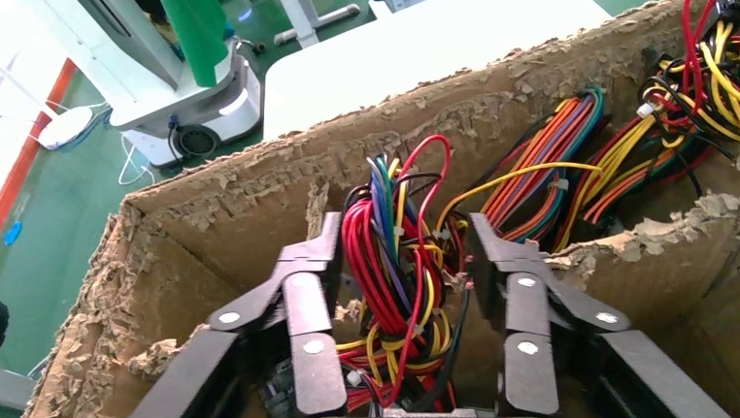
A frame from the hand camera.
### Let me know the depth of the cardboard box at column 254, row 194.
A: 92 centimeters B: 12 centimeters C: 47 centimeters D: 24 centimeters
D

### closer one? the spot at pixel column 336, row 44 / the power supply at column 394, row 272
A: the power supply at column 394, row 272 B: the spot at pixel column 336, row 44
A

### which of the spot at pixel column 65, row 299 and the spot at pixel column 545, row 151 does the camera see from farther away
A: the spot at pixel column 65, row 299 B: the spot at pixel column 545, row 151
A

